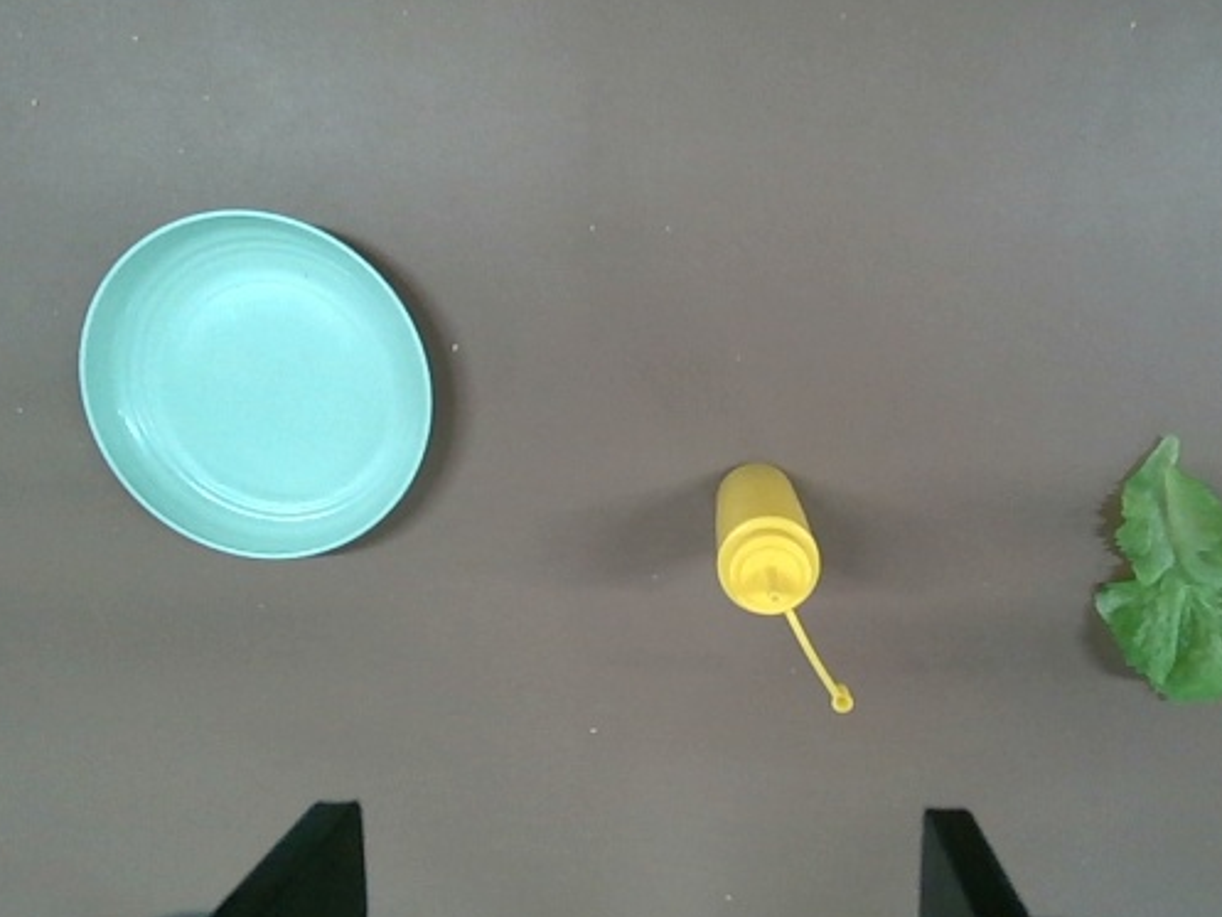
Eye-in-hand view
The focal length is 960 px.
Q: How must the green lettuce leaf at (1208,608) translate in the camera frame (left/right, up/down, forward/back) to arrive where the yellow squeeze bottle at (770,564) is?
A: Left: 10.9 inches, up: 1.6 inches, back: 5.9 inches.
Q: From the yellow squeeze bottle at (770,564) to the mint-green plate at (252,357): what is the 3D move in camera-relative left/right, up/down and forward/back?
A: Left: 11.6 inches, up: 4.3 inches, forward: 4.7 inches.
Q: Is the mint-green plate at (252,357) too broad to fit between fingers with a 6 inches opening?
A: Yep.
